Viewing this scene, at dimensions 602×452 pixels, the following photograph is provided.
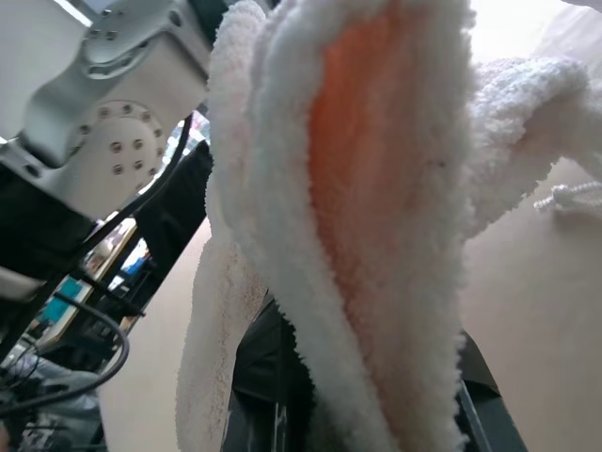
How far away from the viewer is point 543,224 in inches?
5.66

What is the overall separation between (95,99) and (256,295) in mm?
134

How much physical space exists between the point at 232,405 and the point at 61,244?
18.9 centimetres

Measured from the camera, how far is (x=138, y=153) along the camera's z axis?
18.4 cm

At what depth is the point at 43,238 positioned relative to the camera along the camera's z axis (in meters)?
0.196

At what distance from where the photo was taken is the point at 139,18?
0.171 meters

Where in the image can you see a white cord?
[566,198]

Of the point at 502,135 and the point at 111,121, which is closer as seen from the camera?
the point at 502,135

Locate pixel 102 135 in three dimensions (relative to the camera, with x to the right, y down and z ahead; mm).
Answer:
(-93, -45, 173)

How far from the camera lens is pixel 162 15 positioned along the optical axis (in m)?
0.168

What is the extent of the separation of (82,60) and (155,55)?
0.129ft

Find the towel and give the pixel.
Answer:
[376, 188]

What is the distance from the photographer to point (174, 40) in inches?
6.76

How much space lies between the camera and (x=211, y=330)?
0.344 feet

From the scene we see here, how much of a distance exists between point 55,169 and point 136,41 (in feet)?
0.244

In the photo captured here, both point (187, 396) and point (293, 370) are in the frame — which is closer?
point (293, 370)

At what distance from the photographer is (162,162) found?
199mm

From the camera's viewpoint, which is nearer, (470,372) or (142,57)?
(470,372)

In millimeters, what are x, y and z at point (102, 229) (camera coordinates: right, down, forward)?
(-115, 0, 216)
